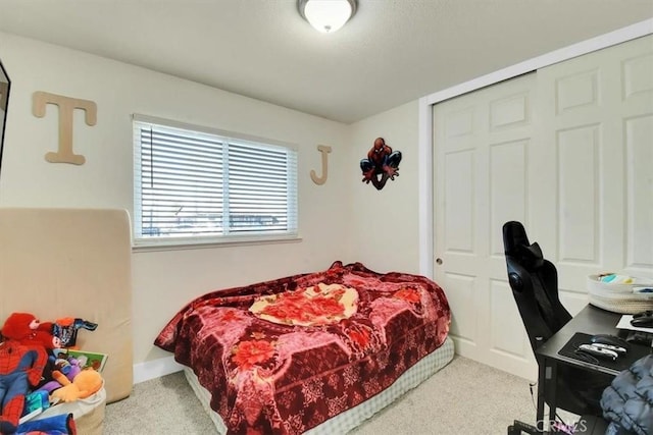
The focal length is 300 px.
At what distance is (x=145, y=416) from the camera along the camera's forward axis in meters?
1.92

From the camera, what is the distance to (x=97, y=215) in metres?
2.09

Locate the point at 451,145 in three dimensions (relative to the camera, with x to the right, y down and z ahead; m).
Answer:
(1.17, -0.68, 2.85)

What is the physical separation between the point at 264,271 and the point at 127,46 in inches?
82.5

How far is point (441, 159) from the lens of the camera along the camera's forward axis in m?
2.93

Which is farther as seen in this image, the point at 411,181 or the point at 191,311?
the point at 411,181

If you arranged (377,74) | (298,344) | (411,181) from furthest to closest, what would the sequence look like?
(411,181), (377,74), (298,344)

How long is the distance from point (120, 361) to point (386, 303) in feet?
6.33

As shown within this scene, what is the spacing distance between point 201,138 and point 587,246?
10.1 ft

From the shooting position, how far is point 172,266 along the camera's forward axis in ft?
8.13

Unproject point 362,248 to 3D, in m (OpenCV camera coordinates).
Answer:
(0.44, 0.37, 3.66)

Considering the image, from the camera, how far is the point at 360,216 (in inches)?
145

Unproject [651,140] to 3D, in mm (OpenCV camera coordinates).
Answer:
(1977, -472, 1844)

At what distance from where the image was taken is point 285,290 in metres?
2.89

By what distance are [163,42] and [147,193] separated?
1.10m

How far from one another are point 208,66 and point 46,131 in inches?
46.1

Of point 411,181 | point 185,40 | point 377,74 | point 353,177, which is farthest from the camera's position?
point 353,177

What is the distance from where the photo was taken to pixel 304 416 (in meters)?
1.53

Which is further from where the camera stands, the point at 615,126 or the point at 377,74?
the point at 377,74

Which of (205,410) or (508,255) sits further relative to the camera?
(205,410)

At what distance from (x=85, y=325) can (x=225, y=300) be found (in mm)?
885

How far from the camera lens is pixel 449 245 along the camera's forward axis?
287 cm

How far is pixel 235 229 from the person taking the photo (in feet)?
9.40
